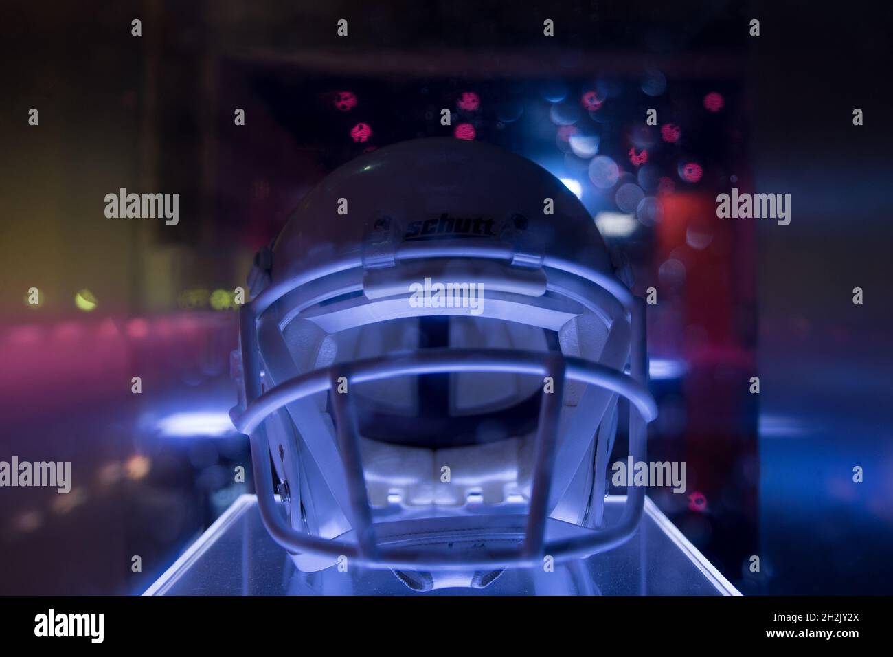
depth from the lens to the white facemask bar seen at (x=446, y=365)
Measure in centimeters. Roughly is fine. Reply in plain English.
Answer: Around 44 cm.
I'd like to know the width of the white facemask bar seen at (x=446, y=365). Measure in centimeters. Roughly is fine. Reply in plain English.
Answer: It measures about 23 cm.
